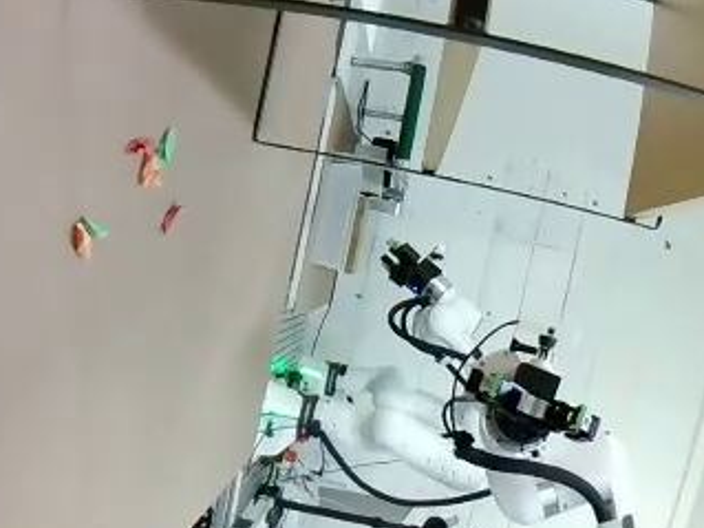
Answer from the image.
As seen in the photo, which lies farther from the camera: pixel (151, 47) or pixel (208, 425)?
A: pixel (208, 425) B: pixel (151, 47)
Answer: A
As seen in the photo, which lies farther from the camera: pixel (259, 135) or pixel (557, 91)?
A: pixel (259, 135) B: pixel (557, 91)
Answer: B
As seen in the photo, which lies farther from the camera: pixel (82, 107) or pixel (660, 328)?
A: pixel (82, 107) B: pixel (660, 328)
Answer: B
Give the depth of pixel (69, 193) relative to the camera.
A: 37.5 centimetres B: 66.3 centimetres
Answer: A
